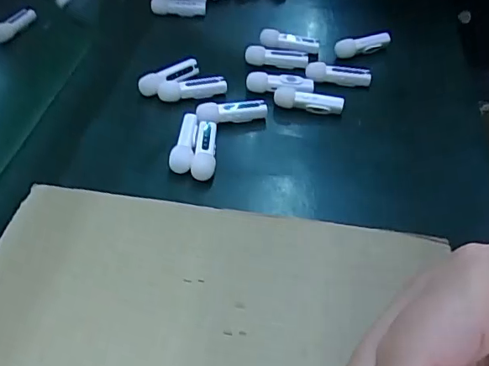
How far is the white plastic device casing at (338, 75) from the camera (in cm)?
51.6
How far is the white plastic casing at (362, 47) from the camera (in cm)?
55.6
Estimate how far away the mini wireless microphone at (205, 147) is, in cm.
42.7
